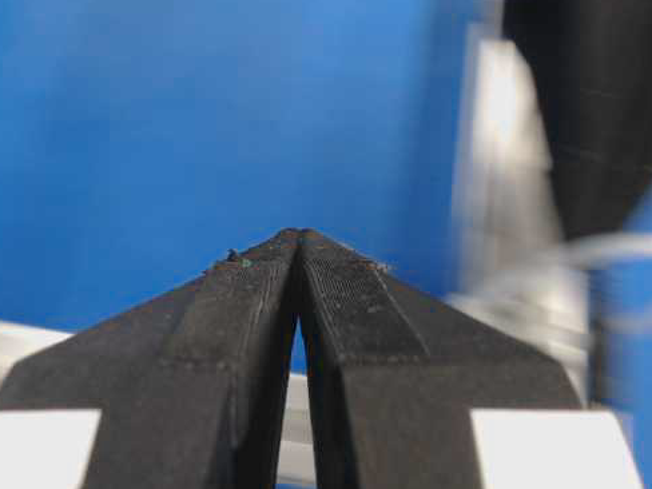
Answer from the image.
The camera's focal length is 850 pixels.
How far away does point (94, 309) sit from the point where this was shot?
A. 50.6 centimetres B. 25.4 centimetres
B. 25.4 centimetres
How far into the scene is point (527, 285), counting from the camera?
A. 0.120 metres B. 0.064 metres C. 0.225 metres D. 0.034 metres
C. 0.225 metres
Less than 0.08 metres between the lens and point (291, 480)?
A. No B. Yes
A. No
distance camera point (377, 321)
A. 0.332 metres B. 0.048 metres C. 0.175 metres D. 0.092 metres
D. 0.092 metres
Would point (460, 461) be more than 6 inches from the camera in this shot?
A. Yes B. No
B. No
